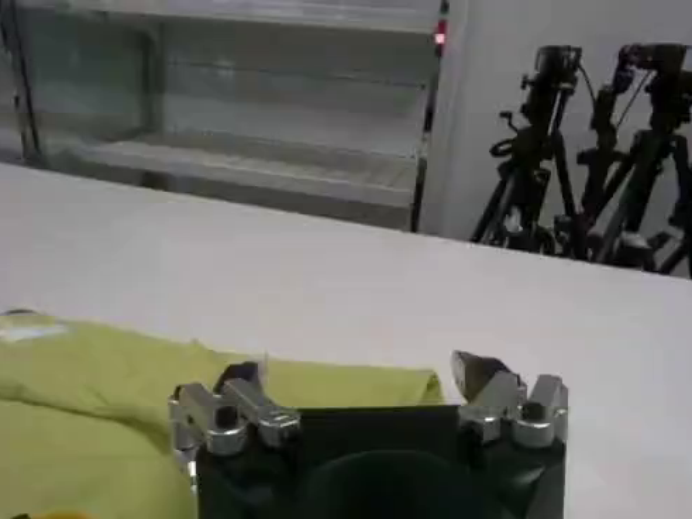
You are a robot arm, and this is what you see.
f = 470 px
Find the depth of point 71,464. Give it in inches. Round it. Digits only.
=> 9
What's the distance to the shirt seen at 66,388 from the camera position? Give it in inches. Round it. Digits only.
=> 11
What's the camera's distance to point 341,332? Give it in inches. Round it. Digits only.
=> 15
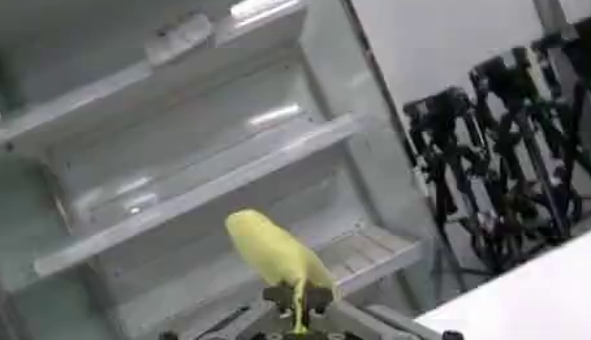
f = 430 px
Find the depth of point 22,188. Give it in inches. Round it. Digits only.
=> 46
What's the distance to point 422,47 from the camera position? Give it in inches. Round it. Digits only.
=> 69
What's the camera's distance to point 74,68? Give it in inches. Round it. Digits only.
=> 55
